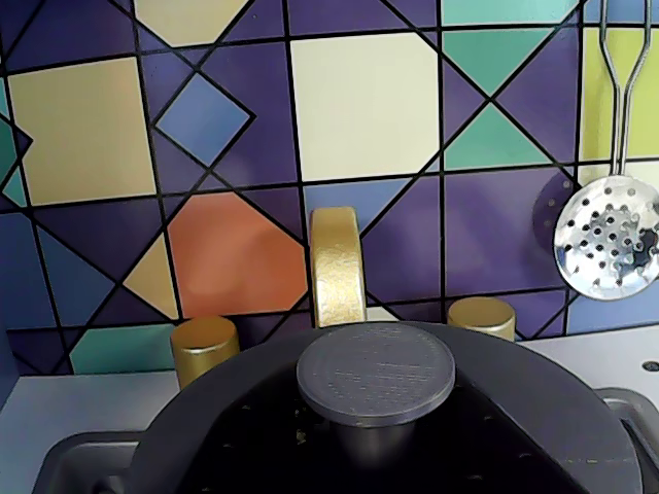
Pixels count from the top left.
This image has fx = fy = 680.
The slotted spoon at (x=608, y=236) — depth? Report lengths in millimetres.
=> around 297 mm
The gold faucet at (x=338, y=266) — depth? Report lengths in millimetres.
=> around 230 mm
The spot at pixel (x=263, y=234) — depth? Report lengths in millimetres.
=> around 295 mm
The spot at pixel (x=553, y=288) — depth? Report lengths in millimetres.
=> around 323 mm
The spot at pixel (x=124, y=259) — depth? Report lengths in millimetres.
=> around 295 mm
